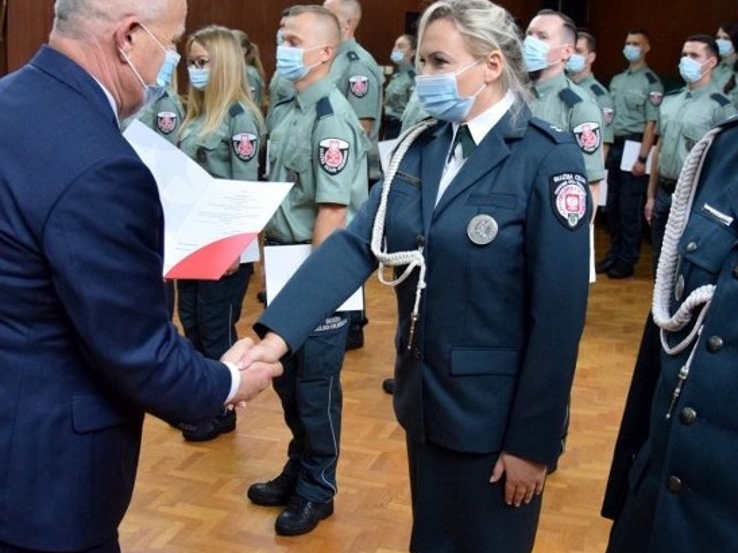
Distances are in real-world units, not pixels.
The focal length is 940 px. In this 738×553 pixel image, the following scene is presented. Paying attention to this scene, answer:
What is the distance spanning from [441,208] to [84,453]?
845 millimetres

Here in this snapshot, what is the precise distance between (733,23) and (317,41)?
16.7 ft

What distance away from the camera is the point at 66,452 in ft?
5.60

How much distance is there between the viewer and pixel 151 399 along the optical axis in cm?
172

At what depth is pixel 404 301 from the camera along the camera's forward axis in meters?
2.09

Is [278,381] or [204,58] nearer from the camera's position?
[278,381]

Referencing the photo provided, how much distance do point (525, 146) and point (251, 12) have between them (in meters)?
7.55

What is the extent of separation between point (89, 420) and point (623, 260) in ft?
20.8

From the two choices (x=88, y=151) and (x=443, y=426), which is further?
(x=443, y=426)

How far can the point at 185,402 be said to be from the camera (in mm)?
1783

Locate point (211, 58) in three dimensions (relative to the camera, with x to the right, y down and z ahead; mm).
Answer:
(-652, -904, 3921)

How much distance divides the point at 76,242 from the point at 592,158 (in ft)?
11.9

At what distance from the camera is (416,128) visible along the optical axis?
2.16 meters

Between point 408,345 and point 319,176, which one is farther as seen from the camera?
point 319,176

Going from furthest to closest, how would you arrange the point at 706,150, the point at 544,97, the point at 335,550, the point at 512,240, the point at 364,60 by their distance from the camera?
the point at 364,60 → the point at 544,97 → the point at 335,550 → the point at 512,240 → the point at 706,150

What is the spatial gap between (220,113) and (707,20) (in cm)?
721

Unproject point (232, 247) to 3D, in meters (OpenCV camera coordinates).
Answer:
(-0.38, -0.08, 2.67)

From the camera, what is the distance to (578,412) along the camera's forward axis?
14.5 feet

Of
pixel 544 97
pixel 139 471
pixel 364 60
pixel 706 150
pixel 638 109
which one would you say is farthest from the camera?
pixel 638 109

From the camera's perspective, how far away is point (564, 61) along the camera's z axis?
498 cm

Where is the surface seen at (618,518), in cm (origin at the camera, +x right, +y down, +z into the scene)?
(44, 43, 165)

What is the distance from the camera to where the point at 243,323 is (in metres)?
5.89

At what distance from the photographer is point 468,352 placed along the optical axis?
1968mm
